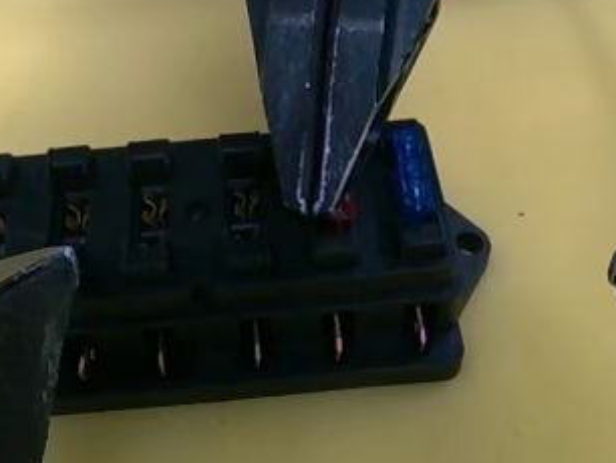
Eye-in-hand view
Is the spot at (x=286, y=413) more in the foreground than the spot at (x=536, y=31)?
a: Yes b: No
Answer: a
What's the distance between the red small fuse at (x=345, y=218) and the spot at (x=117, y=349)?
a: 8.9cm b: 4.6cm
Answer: b
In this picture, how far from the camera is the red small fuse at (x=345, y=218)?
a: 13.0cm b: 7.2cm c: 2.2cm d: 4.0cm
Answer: a
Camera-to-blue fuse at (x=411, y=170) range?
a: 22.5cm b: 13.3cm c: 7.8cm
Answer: b
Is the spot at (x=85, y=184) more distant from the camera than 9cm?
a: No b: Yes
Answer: b
